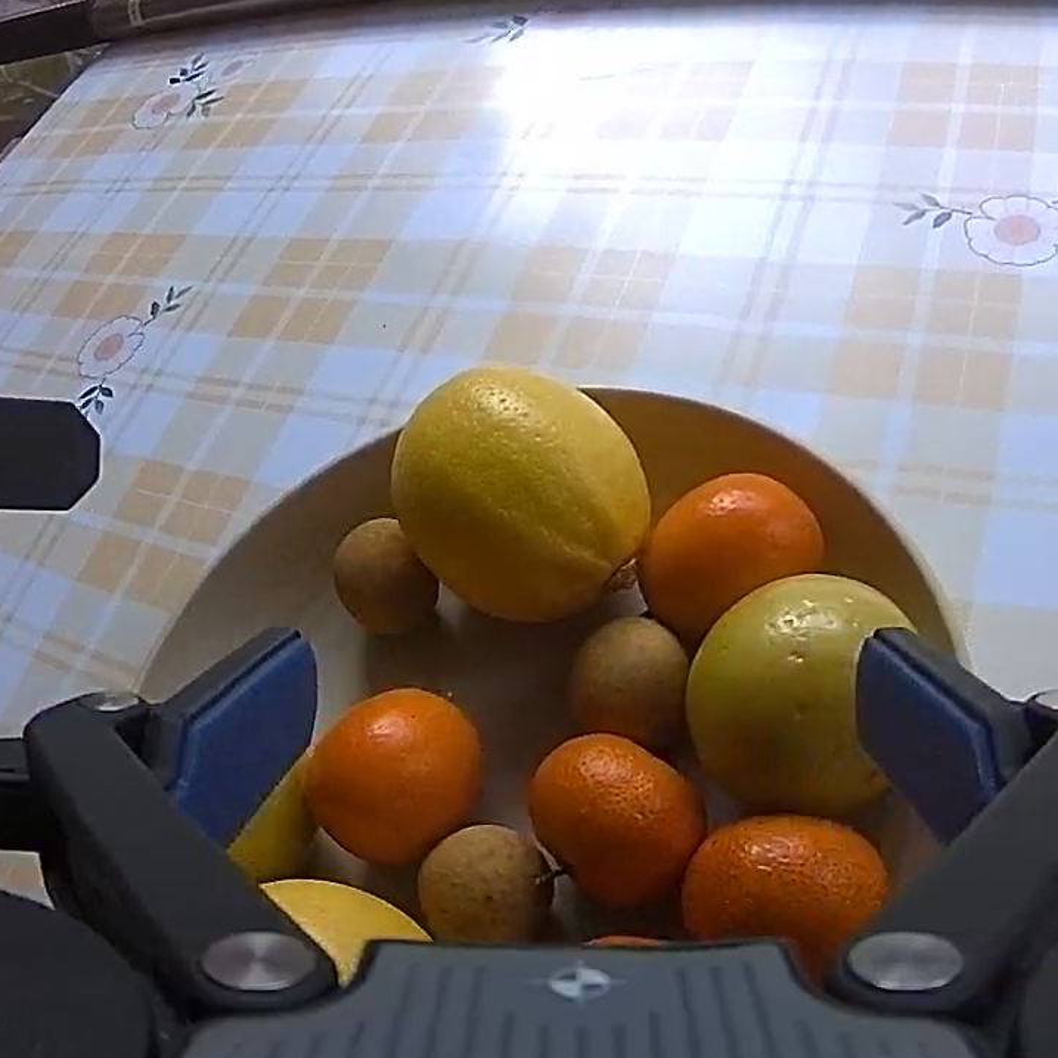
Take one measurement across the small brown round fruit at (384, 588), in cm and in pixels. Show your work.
True size ≈ 2.9 cm
Edges: (349, 533), (413, 632)
Size in the image = √((413 − 349)² + (632 − 533)²) = 118 px
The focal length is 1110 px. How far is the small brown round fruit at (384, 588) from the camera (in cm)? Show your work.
Distance = focal length × true size / size in the image = 1110 × 2.9 / 118 = 27.3 cm
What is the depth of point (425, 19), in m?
0.49
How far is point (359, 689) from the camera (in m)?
0.27
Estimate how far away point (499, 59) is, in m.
0.45
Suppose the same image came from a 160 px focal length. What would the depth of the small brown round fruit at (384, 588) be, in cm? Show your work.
Distance = focal length × true size / size in the image = 160 × 2.9 / 118 = 3.9 cm
